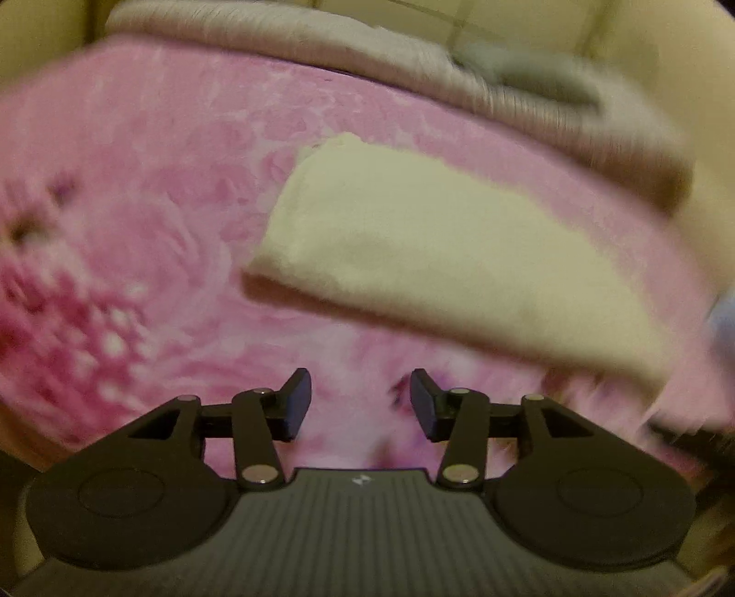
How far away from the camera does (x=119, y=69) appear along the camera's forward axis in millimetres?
487

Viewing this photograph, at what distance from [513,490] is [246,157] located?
0.392 meters

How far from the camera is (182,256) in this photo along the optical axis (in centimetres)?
23.6

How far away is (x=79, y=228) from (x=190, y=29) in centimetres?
76.9

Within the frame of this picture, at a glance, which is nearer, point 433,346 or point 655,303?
point 433,346

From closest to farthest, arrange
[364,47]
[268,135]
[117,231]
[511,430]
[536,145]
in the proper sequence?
[511,430]
[117,231]
[268,135]
[364,47]
[536,145]

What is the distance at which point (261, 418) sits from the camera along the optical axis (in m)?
0.083

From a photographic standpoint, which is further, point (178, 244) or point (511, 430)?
point (178, 244)

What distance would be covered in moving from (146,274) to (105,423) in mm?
113

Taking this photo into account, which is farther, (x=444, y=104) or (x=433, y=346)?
(x=444, y=104)

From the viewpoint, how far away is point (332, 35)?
0.642 meters

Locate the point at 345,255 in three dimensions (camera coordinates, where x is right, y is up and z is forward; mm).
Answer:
(-12, 28, 234)

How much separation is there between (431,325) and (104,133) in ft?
1.513

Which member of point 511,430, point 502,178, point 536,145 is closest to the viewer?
point 511,430

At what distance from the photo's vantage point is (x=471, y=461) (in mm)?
64

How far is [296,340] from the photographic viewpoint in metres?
0.217

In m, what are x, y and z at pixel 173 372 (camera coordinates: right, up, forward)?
(-0.113, -0.046, 0.180)

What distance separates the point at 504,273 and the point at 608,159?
0.872 metres

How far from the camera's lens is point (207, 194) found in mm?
294

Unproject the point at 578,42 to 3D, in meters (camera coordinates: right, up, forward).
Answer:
(1.358, 1.590, 1.377)

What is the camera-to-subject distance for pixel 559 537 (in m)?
0.039

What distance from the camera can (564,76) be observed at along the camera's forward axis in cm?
70.6

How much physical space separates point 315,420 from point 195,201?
0.225 metres
